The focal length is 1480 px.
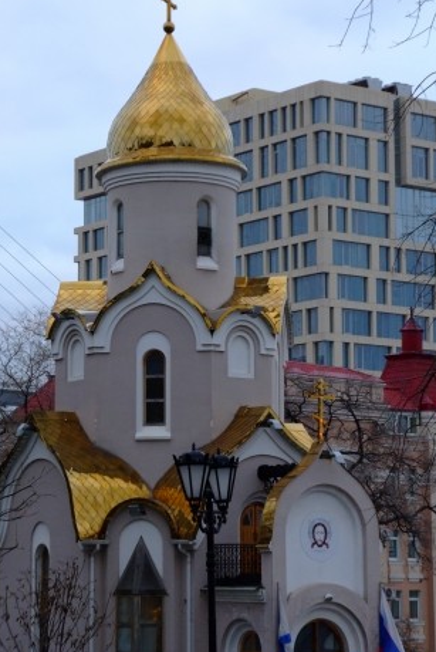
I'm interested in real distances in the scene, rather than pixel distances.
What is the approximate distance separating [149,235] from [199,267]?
45.4 inches

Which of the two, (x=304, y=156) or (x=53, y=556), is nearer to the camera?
(x=53, y=556)

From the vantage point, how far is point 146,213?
94.3 ft

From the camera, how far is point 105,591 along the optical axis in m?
26.4

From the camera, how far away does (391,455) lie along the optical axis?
110 feet

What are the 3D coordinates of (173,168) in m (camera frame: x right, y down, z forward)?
(-0.85, -3.06, 28.66)

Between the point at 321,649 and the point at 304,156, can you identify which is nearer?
the point at 321,649

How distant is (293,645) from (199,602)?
1819 mm

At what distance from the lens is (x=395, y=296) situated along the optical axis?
262ft

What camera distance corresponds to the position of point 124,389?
27840 mm

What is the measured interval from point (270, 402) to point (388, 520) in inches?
322

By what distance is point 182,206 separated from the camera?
28698 mm

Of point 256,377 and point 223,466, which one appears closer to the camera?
point 223,466

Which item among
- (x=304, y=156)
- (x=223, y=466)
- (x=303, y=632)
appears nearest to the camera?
(x=223, y=466)

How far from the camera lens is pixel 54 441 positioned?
27487 mm

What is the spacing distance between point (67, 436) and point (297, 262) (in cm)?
5211

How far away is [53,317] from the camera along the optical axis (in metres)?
29.8

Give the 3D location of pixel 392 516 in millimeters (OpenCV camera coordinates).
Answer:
(4306, 4688, 36908)

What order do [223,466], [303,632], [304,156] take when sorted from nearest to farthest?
[223,466]
[303,632]
[304,156]

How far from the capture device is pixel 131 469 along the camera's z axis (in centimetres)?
2752

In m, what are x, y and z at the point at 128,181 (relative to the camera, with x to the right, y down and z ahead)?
(-1.76, -2.85, 29.05)

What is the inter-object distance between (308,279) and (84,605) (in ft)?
177

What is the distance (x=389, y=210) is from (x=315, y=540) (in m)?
55.3
